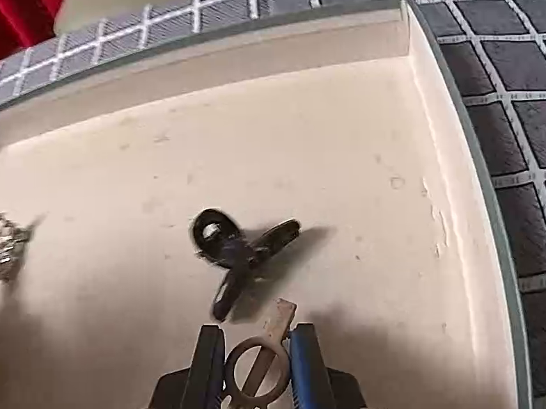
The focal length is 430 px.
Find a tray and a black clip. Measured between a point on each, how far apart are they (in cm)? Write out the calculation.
Tray: at (468, 203), depth ≈ 13.1 cm
Black clip: at (238, 252), depth ≈ 14.5 cm
Offset in the image plane ≈ 7.9 cm
Depth offset = 14.5 - 13.1 = 1.4 cm
Straight-line distance = sqrt(offset in the image plane^2 + depth offset^2) = sqrt(7.9^2 + 1.4^2) = 8.0 cm
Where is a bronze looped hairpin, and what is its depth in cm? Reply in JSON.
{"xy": [252, 384], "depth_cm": 12.5}
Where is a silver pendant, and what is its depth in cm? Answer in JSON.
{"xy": [12, 241], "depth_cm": 19.6}
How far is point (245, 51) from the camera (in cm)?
19.0
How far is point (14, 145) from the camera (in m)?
0.246
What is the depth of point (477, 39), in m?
0.183
